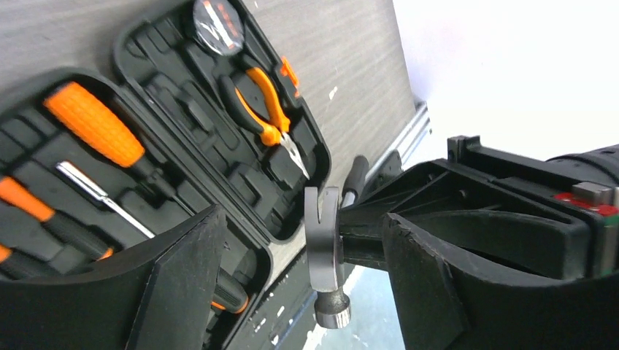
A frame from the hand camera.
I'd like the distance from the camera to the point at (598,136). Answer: Its depth is about 0.60 m.
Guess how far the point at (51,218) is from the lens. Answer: Depth: 0.20 m.
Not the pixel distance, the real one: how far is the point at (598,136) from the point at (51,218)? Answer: 0.83 m or so.
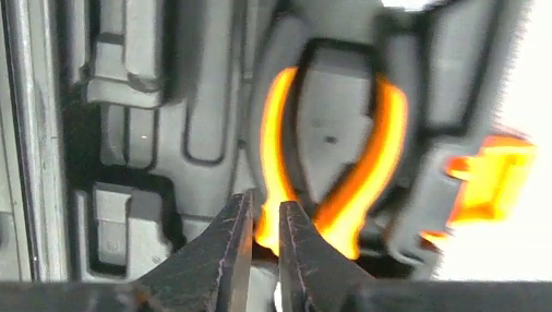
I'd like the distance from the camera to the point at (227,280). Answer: Its depth is about 0.09 m.
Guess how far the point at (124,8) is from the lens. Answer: Depth: 0.15 m.
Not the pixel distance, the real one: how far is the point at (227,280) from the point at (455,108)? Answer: 0.10 m or so.
